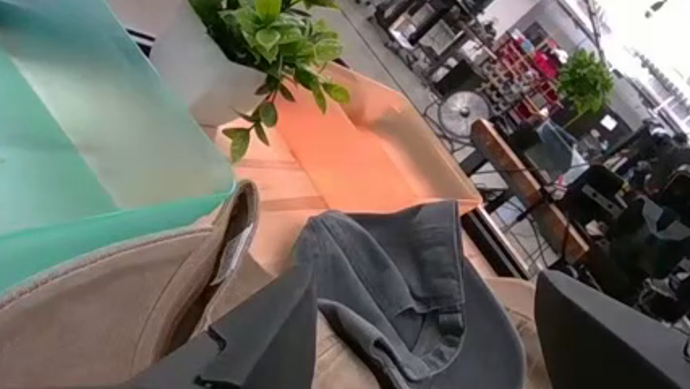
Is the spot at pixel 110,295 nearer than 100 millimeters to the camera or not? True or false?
False

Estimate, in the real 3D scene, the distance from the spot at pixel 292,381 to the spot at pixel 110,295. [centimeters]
roughly 15.4 centimeters

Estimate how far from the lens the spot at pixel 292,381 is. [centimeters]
I'd estimate 8.4 centimeters.

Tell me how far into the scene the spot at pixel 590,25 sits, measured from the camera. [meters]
Depth: 4.545 meters.

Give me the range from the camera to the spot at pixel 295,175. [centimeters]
The spot at pixel 295,175 sits about 47.5 centimeters away.

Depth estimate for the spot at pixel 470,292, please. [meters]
That's 0.430 meters.

